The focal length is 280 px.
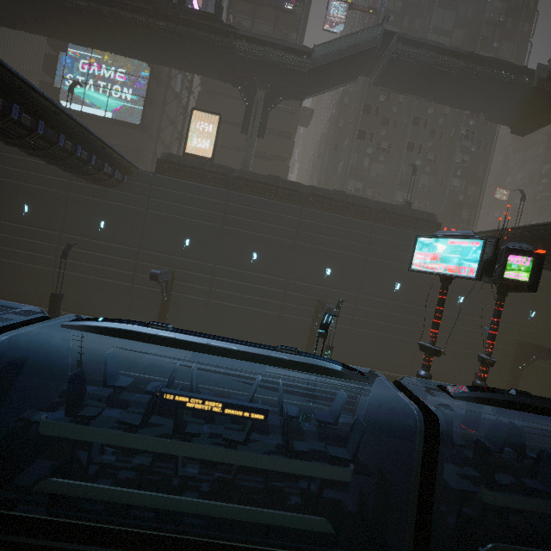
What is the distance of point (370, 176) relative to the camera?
33938 millimetres

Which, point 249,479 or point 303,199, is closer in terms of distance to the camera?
point 249,479

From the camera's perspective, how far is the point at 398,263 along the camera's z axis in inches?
902

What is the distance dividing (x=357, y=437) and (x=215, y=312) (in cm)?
1818

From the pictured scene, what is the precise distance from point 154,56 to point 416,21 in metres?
31.1

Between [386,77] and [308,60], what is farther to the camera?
[386,77]

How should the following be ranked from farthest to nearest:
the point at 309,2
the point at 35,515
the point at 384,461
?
1. the point at 309,2
2. the point at 384,461
3. the point at 35,515

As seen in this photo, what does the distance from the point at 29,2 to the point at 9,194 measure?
15.3m

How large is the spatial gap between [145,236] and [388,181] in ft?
91.3

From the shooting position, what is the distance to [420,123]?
32.4 metres

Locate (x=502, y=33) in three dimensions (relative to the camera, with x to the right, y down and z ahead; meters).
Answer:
(26.61, -28.42, 32.31)

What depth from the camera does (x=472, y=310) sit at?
23656mm

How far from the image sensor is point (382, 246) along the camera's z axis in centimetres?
2273

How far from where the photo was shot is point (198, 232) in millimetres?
22000

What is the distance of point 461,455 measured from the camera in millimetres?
6887

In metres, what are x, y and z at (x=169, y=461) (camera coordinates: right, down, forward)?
(-2.77, 4.85, 7.17)

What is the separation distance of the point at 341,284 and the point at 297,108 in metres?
23.8

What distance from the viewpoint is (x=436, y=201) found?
111ft

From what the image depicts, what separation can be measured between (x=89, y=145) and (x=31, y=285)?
1293 centimetres

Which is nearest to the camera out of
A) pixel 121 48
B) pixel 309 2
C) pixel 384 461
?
pixel 384 461

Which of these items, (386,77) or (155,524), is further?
(386,77)

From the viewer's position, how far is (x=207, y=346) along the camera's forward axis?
18.5ft

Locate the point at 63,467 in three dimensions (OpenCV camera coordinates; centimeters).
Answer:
(-411, 371, 534)
